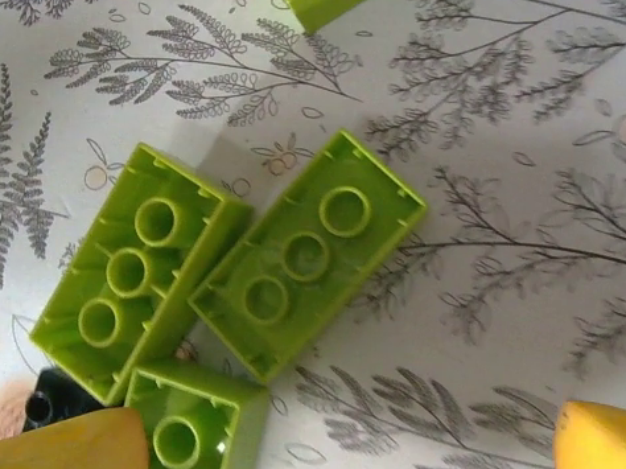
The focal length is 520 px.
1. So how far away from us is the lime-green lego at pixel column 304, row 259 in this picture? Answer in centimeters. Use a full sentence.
The lime-green lego at pixel column 304, row 259 lies at roughly 14 centimeters from the camera.
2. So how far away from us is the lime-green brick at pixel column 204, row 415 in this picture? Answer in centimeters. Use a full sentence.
The lime-green brick at pixel column 204, row 415 lies at roughly 13 centimeters from the camera.
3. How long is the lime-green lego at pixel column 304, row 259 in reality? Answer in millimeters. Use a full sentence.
The estimated length of the lime-green lego at pixel column 304, row 259 is 63 millimeters.
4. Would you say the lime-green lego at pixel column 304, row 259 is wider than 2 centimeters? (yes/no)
yes
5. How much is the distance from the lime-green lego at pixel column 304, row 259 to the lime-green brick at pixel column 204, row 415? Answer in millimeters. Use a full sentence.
As the crow flies, the lime-green lego at pixel column 304, row 259 to the lime-green brick at pixel column 204, row 415 is 48 millimeters.
